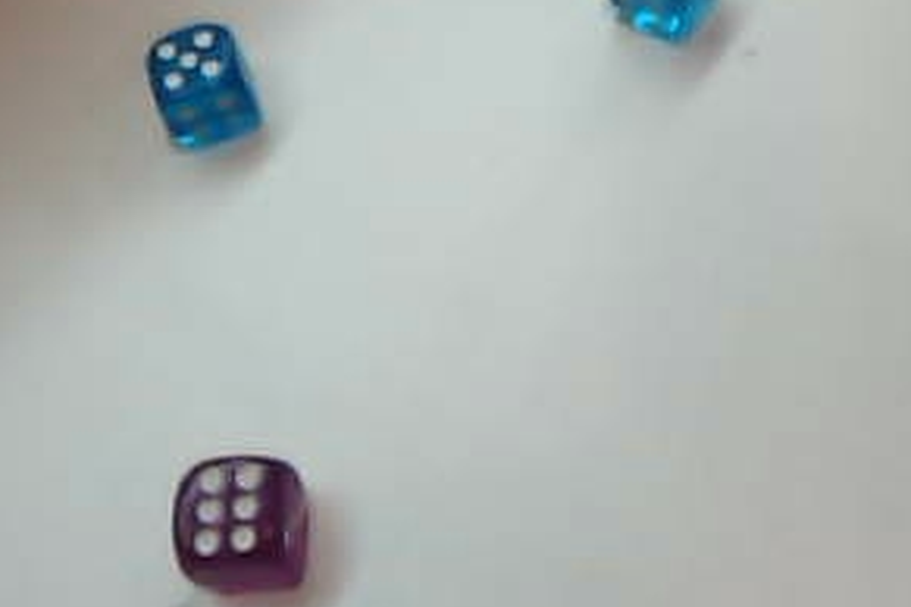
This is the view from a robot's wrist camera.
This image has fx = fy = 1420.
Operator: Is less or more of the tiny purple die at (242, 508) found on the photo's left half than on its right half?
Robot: More.
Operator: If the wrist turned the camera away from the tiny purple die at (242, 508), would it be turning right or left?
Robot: Right.
